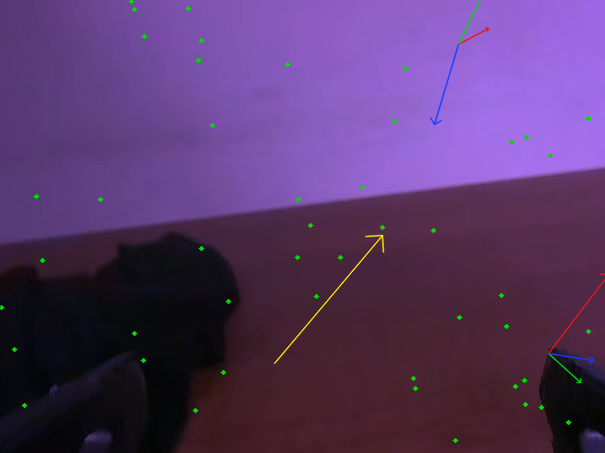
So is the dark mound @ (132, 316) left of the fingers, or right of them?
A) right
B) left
B) left
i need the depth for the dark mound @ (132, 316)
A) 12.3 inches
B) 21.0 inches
A) 12.3 inches
